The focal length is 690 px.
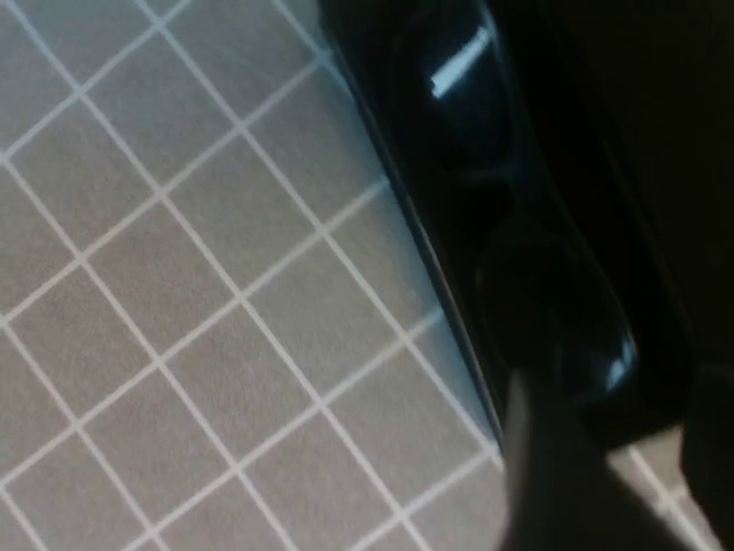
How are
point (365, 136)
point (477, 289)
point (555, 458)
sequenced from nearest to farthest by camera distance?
point (555, 458) < point (477, 289) < point (365, 136)

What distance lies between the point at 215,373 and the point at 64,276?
0.225 ft

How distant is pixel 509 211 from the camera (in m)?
0.22

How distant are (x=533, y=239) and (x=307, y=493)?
0.12m

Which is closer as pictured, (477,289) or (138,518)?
(477,289)

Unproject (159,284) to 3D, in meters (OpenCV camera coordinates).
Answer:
(-0.074, 0.000, 0.259)

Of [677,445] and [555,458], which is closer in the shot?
[555,458]

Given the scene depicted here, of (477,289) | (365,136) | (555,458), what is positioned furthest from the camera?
(365,136)

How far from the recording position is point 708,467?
11.3 centimetres

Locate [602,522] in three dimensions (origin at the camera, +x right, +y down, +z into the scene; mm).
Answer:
(25, 24, 70)

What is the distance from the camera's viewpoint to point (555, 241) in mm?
213

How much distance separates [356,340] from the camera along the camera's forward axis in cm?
25.2

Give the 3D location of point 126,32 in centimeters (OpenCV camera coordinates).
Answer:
(-8.7, -9.5, 26.4)

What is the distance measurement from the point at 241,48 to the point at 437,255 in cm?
11.1

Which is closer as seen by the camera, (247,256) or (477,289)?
(477,289)

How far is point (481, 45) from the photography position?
0.21 metres

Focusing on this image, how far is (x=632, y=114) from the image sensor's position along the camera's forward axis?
218 mm

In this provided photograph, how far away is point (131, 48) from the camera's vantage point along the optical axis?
0.865 feet

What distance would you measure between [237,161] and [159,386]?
0.09 m

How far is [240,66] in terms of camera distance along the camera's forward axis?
10.20 inches

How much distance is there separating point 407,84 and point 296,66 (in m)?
0.05

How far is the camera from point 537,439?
9.0 cm

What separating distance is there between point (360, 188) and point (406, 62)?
49 millimetres
